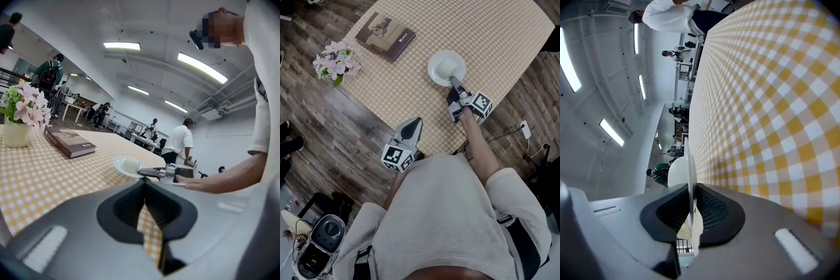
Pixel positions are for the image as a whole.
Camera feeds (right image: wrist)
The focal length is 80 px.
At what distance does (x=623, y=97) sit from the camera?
2415 millimetres

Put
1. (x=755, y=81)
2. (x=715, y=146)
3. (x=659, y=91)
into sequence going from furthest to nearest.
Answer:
(x=659, y=91)
(x=715, y=146)
(x=755, y=81)

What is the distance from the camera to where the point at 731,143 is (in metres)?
0.143

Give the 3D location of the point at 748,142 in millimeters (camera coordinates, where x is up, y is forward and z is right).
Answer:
(-3, 104, 67)

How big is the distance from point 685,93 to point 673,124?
2304mm

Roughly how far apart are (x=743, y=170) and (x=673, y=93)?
554.5 cm

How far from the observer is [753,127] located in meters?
0.099

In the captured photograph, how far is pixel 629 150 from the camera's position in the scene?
9.944ft

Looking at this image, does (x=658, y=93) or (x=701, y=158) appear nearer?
(x=701, y=158)

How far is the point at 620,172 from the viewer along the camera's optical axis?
2446 mm

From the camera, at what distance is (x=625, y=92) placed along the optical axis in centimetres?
245.4

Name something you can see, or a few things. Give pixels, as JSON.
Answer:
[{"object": "cloth", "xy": [782, 109]}]

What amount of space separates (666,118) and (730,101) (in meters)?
6.056

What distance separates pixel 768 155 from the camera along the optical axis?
0.074 m

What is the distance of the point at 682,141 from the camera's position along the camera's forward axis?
11.822 feet

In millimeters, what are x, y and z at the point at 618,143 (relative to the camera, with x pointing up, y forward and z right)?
(-95, 1923, -2536)

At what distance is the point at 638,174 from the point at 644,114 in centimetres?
337.1

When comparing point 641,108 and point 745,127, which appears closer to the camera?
point 745,127
